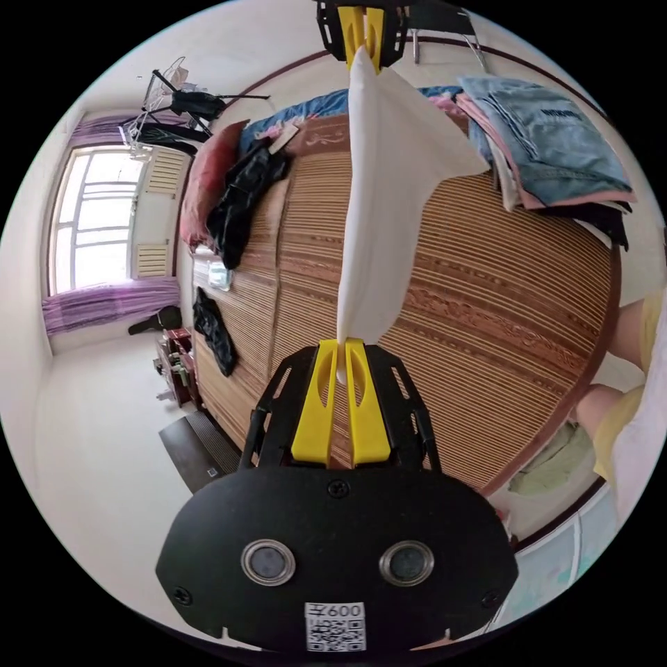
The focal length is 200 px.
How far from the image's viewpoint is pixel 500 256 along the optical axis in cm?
31.2

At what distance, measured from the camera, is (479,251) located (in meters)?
0.319

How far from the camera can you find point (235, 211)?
25.10 inches

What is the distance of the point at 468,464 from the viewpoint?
1.343 feet

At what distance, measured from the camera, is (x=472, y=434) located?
0.391 meters

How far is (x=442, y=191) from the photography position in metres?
0.327

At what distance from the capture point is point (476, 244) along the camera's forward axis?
1.050 feet

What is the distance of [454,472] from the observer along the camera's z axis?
0.434 m

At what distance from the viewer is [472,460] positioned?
40.2cm
